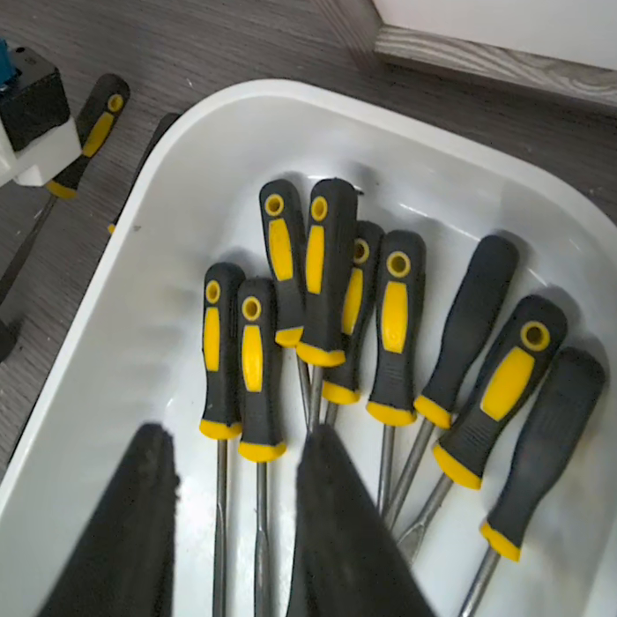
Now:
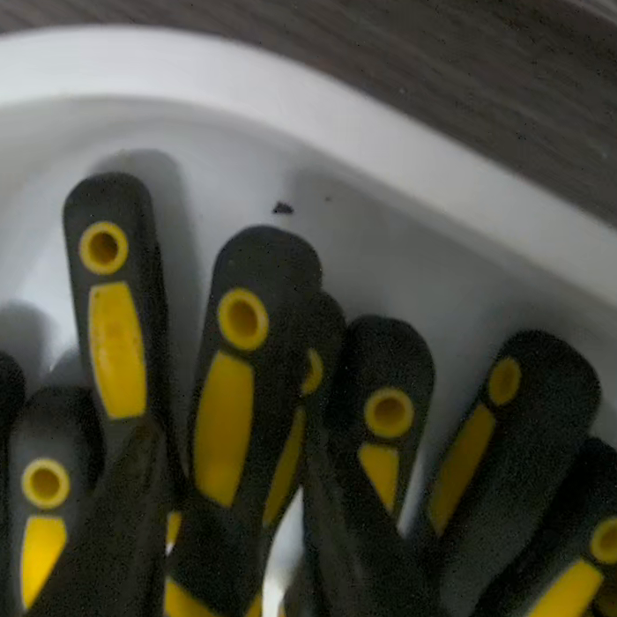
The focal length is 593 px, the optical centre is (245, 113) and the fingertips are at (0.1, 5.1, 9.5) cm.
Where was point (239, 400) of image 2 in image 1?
[319, 243]
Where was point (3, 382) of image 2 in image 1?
[237, 272]
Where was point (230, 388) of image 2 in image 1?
[315, 238]
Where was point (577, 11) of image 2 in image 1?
[467, 74]
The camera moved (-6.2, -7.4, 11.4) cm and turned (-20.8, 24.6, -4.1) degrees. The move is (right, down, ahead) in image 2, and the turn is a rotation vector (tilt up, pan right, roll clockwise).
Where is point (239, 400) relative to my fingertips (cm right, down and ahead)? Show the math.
Match in image 1: (319, 243)
Lens distortion: small
Without the rotation = (319, 243) rotated by (20.8, -24.6, 4.1) degrees = (54, 18)
Disparity in y = 18 - 400 = -382 px
Pixels from centre = 18 - 113 = -95 px
Depth = (focal length × move down - pixels from centre × move ahead) / disparity = (593 × (-7.4) - (-95) × 11.4) / (-382) = (-4388.2 - (-1083)) / (-382) = -3305.2 / (-382) = 8.7 cm
Right of the camera ≈ -0.1 cm
Down from the camera ≈ 3.9 cm
From the fingertips = (right, down, depth) - fingertips = (-0.1, 3.9, 8.7) - (0.1, 5.1, 9.5) = (-0.2, -1.2, -0.8) cm
Is that point where the fingertips would close? maybe
